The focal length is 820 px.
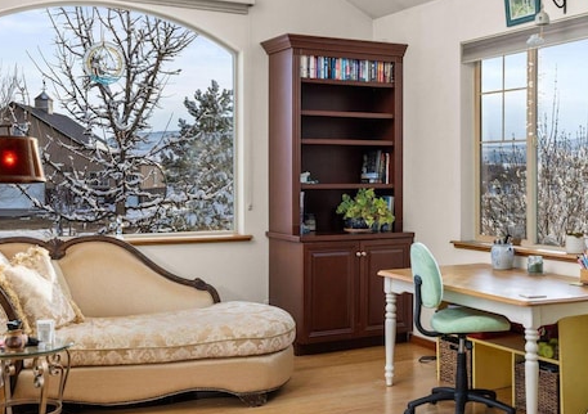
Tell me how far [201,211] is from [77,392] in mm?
1980

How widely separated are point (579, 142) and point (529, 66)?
0.65 meters

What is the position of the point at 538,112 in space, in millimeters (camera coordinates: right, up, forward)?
(1553, 601, 5137)

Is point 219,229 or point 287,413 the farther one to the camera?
point 219,229

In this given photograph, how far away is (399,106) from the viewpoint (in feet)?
20.3

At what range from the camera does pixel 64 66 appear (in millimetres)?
5622

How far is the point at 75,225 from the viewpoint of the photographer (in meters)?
5.69

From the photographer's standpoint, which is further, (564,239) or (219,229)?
(219,229)

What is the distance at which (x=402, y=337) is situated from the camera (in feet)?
20.4

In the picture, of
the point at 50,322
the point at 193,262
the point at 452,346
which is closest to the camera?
the point at 50,322

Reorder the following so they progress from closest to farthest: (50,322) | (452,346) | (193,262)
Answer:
(50,322)
(452,346)
(193,262)

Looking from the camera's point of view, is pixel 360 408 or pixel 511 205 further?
pixel 511 205

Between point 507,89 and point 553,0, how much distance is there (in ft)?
2.57

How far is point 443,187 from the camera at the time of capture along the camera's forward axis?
5.84 metres

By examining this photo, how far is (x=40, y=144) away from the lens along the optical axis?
5603mm

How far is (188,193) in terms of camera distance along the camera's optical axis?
6.04 metres

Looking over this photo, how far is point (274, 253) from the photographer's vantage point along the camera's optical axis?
20.0ft

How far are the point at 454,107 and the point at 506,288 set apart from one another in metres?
1.85

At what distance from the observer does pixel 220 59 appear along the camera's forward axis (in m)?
6.09

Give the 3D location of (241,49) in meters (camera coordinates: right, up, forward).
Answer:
(-0.39, 1.16, 6.06)

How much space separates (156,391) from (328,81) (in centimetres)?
259

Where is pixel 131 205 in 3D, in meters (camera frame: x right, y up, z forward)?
(-1.15, 0.01, 5.87)

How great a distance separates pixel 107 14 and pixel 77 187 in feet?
3.97
